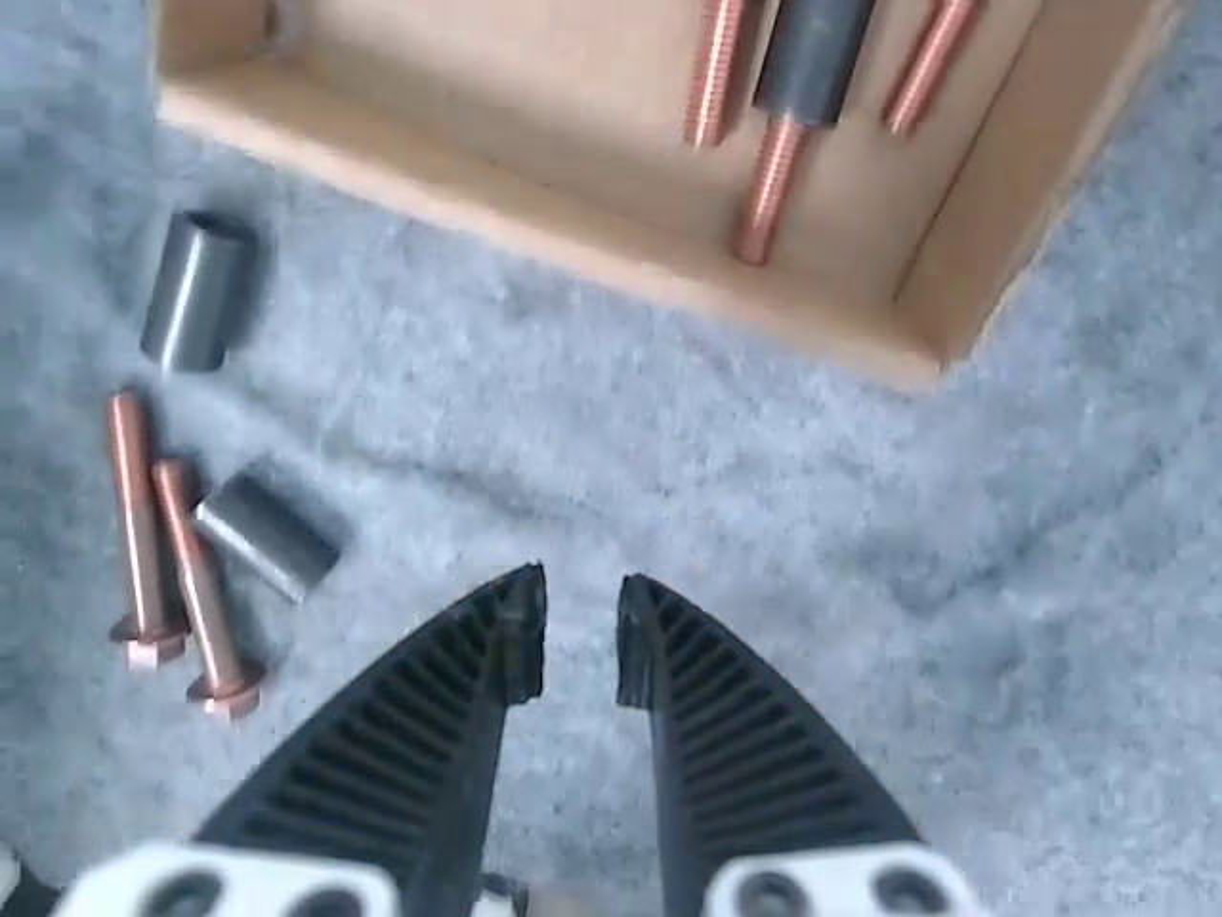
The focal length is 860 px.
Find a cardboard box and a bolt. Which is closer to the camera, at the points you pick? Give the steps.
Cardboard box: pixel (516, 123), depth ≈ 18.9 cm
Bolt: pixel (149, 631), depth ≈ 22.7 cm
Compare the depths: 18.9 < 22.7
Answer: cardboard box
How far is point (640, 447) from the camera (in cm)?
21.6
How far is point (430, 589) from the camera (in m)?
0.23
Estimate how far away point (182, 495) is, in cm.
21.9
